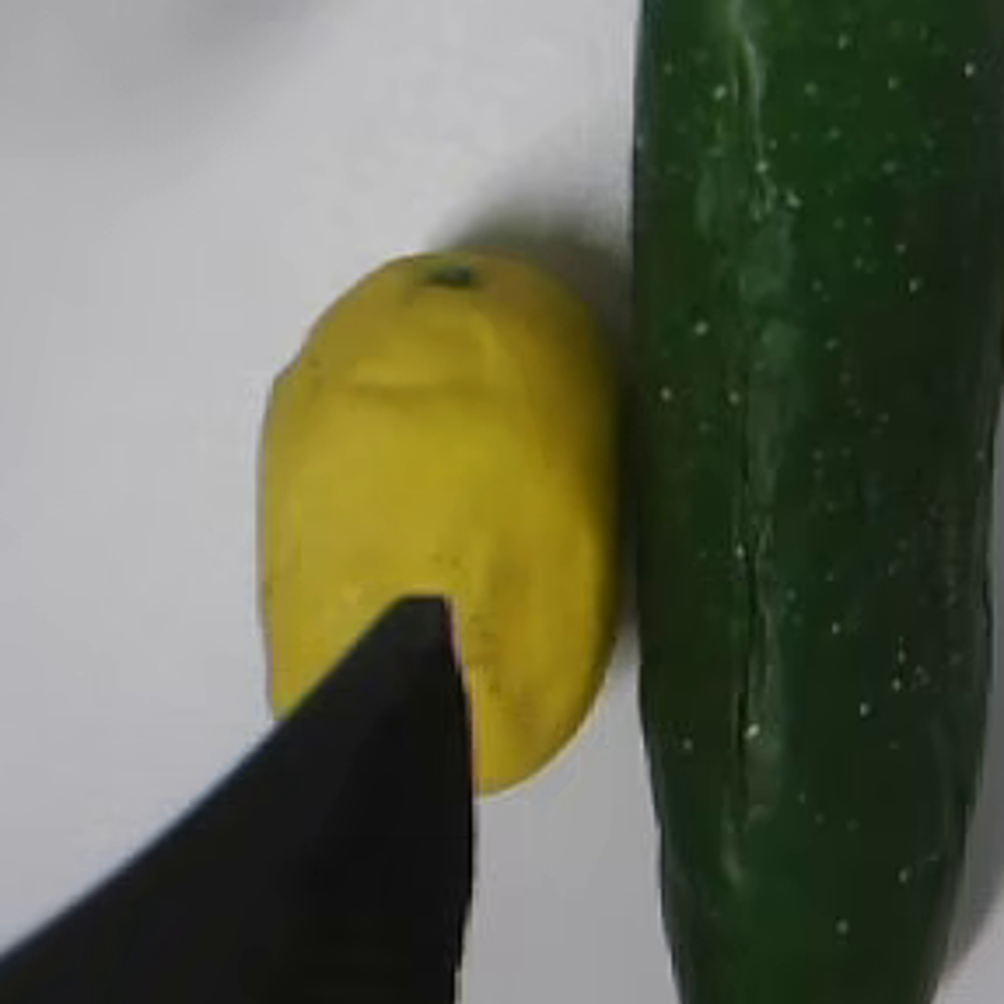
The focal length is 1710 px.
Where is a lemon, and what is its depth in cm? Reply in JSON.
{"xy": [442, 522], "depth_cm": 19.0}
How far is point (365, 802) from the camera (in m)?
0.091
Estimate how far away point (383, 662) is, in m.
0.103
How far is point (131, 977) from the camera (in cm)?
7.4
